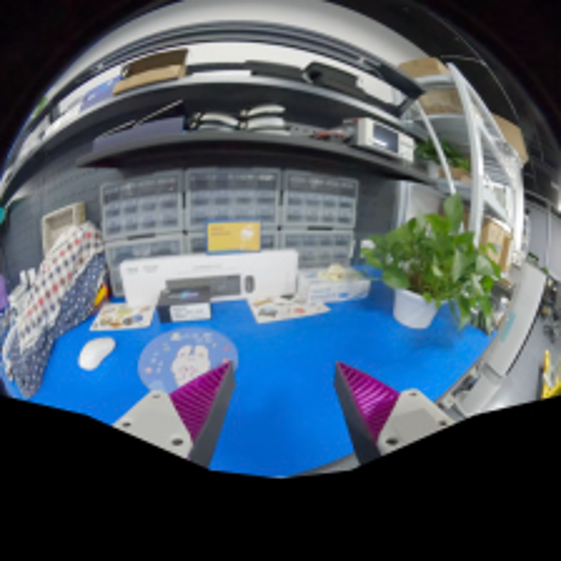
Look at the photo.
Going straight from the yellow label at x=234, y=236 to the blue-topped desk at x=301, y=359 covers 0.35 m.
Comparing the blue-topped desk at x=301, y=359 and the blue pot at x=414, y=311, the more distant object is the blue pot.
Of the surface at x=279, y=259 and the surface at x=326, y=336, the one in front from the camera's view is the surface at x=326, y=336.
